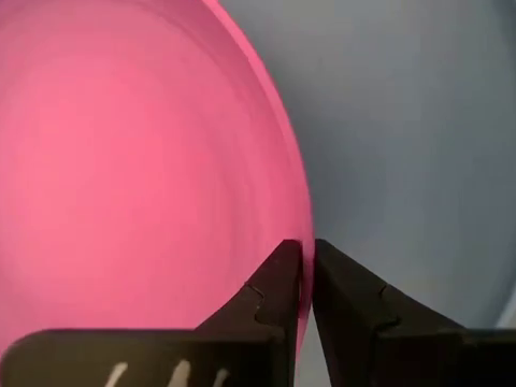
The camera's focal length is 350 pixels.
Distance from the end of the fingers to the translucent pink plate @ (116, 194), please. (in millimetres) 80 millimetres.
